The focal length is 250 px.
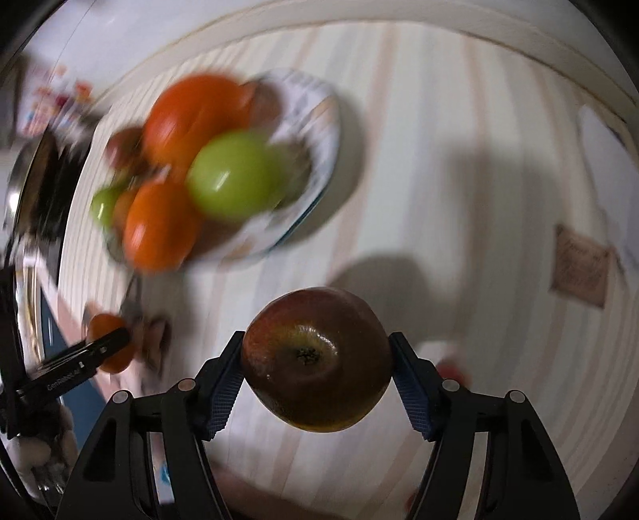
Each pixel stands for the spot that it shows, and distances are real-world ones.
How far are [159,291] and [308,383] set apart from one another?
0.173m

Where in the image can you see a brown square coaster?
(581, 265)

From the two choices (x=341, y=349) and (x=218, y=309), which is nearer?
(x=341, y=349)

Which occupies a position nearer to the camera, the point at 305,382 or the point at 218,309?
the point at 305,382

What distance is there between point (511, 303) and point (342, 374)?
0.108 meters

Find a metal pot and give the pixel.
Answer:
[24, 187]

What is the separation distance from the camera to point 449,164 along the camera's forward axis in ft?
0.400

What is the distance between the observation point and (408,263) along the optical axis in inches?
4.99

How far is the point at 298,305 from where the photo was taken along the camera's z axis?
8.6 centimetres

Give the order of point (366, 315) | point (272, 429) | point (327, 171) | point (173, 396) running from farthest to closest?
point (272, 429) → point (327, 171) → point (366, 315) → point (173, 396)

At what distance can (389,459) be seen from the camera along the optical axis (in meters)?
0.119

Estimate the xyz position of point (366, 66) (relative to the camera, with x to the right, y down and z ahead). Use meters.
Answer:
(0.038, -0.162, 0.141)

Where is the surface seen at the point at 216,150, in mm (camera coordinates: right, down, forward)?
(-48, -58, 100)

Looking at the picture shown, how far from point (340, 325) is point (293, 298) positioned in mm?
21

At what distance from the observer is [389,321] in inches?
5.02

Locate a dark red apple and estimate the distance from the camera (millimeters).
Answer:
(317,360), 76 millimeters

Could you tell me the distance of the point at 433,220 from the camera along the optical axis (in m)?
0.124

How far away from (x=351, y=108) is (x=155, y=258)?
0.157 m

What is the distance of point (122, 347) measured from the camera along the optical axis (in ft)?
0.510

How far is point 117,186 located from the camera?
0.164m
